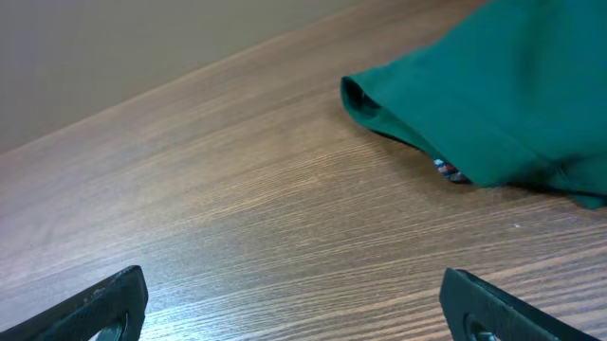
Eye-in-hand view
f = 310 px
Along the approach direction, how far is the garment at (489, 98) past the fingertips?
[A] 1 inch
[B] 6 inches
[C] 2 inches
[D] 4 inches
Answer: [B] 6 inches
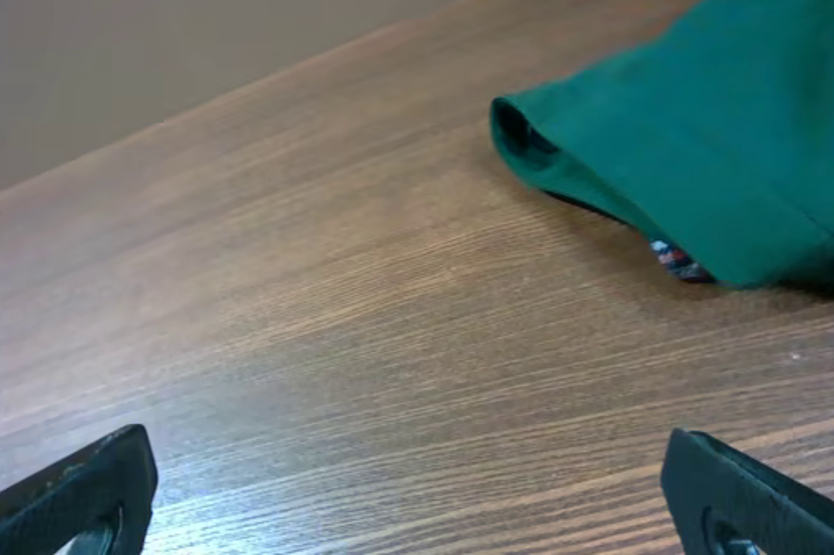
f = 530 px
Along the approach direction, how far is the garment at (751, 136) past the fingertips?
[A] 20 inches
[B] 6 inches
[C] 11 inches
Answer: [B] 6 inches
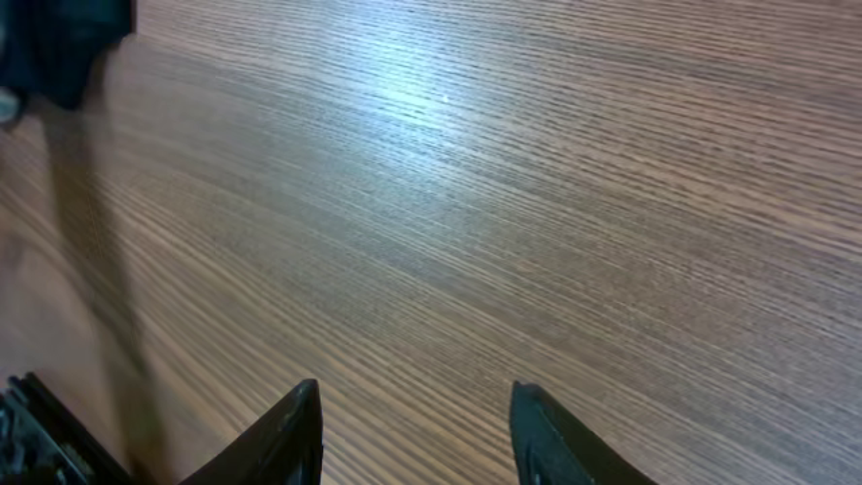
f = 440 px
Along the approach direction, how far is the garment at (61, 31) past the fingertips?
[A] 24 inches
[B] 13 inches
Answer: [B] 13 inches
